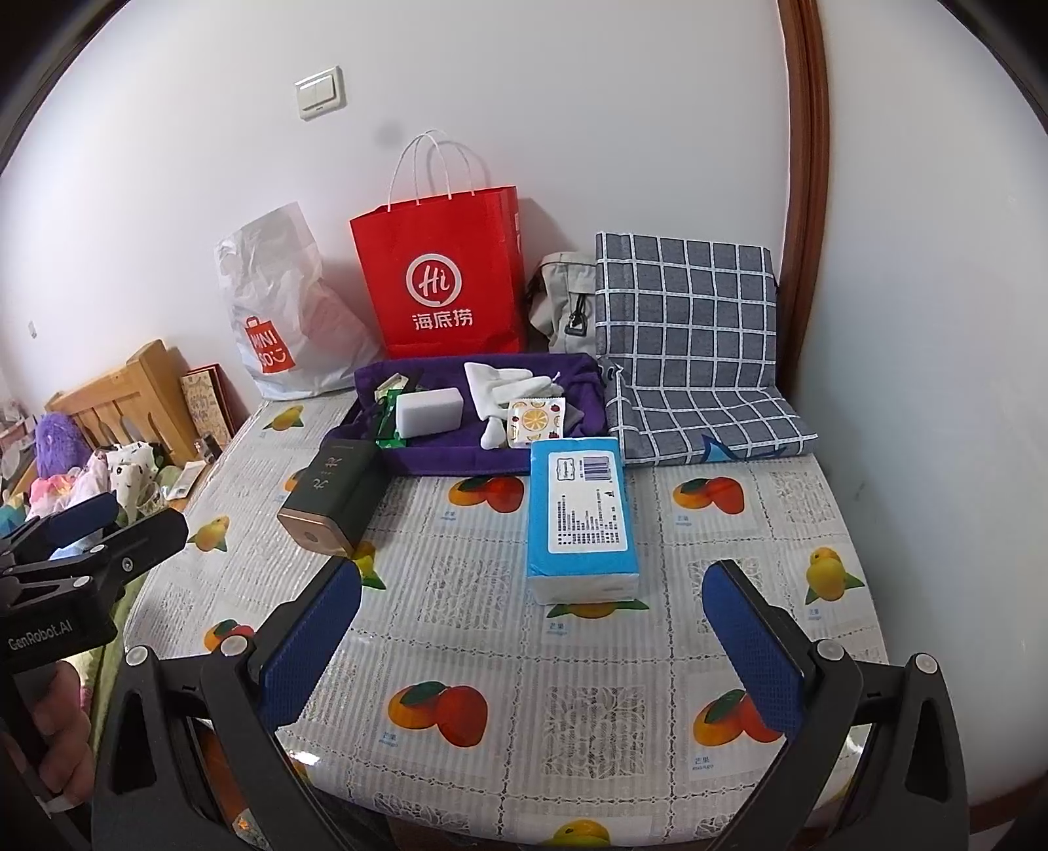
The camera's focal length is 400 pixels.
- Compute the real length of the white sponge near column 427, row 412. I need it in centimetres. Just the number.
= 8.4
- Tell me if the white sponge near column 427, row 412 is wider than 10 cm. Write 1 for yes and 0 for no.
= 0
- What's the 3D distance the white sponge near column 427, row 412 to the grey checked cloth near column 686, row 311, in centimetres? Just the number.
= 36.3
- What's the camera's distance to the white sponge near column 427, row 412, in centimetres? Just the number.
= 48.2
